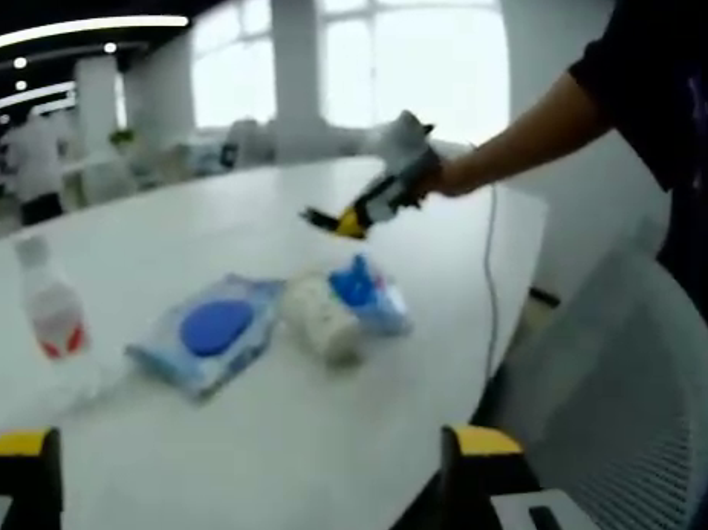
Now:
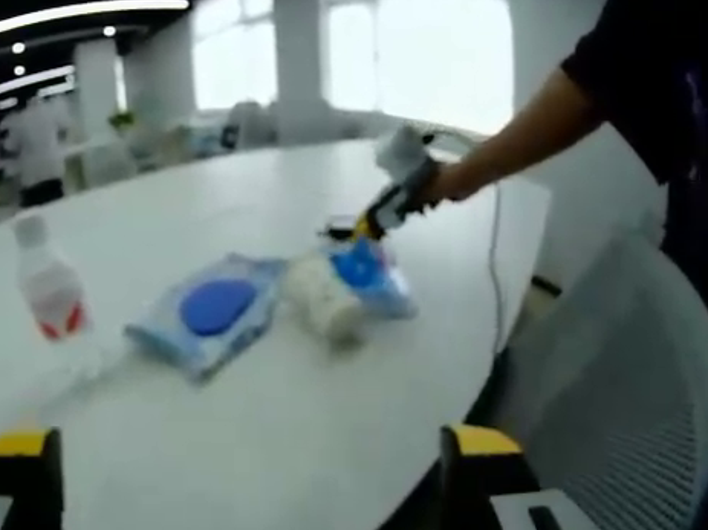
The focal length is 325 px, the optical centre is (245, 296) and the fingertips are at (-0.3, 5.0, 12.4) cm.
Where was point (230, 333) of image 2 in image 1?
[228, 354]
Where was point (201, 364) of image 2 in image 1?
[199, 384]
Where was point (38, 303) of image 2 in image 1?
[40, 322]
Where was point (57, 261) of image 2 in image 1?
[58, 281]
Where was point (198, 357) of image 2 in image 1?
[197, 378]
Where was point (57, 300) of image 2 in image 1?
[58, 319]
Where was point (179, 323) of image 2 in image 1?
[179, 343]
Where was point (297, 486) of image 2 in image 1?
[295, 501]
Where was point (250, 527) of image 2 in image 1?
out of view
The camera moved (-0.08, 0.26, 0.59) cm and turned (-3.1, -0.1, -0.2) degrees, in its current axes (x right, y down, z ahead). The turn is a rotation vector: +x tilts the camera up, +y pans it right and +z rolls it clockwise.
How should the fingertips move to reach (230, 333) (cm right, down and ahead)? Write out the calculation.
Same point in image 1: (228, 354)
Lens distortion: small
Corrected for the turn = (228, 354) rotated by (3.1, 0.1, 0.2) degrees = (229, 336)
Shift in y = 336 − 333 = 3 px, too small to triangulate
Depth ≈ 34.6 cm
Right of the camera = (x − centre x) × depth ÷ focal length = (230 − 245) × 34.6 ÷ 325 = -1.6 cm
Down from the camera = (y − centre y) × depth ÷ focal length = (333 − 296) × 34.6 ÷ 325 = 3.9 cm
From the fingertips = (right, down, depth) − fingertips = (-1.6, 3.9, 34.6) − (-0.3, 5.0, 12.4) = (-1.3, -1.1, 22.2) cm
Between the fingers? no
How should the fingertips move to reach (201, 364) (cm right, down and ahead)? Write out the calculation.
Same point in image 1: (199, 384)
Lens distortion: small
Corrected for the turn = (199, 384) rotated by (3.1, 0.1, 0.2) degrees = (200, 365)
Shift in x = 200 − 201 = -1 px, too small to triangulate
Depth ≈ 30.4 cm
Right of the camera ≈ -4.3 cm
Down from the camera ≈ 6.5 cm
From the fingertips = (right, down, depth) − fingertips = (-4.3, 6.5, 30.4) − (-0.3, 5.0, 12.4) = (-4.0, 1.5, 18.0) cm
Between the fingers? no
